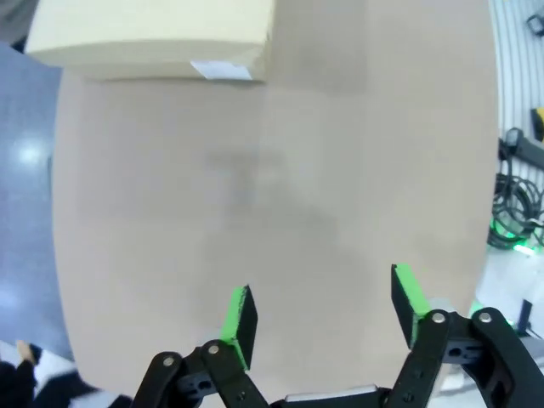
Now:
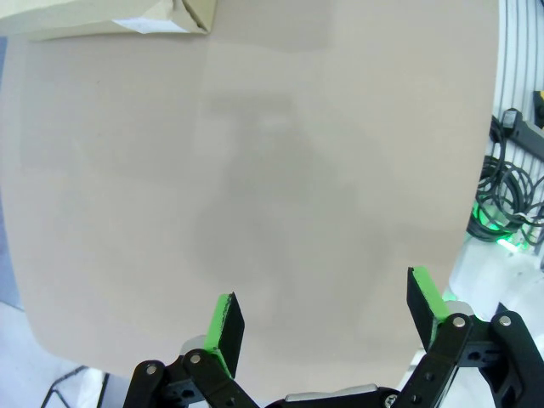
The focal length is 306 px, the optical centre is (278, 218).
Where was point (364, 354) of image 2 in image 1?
hidden
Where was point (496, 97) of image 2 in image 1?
[500, 121]
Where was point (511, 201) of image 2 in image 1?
[522, 210]
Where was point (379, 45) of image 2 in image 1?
[405, 86]
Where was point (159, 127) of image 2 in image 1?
[225, 163]
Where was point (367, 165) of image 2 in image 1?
[404, 188]
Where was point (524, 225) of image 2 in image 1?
[536, 229]
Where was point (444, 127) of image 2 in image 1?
[463, 151]
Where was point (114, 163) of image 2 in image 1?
[180, 197]
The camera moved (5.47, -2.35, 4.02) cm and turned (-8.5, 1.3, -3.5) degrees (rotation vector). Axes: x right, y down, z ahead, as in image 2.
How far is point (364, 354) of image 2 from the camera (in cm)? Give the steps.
Match in image 1: hidden, so can't triangulate
Depth ≈ 37.0 cm
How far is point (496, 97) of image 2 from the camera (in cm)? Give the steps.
Match in image 1: (500, 121)
Lens distortion: too large to triangulate
Depth ≈ 35.5 cm
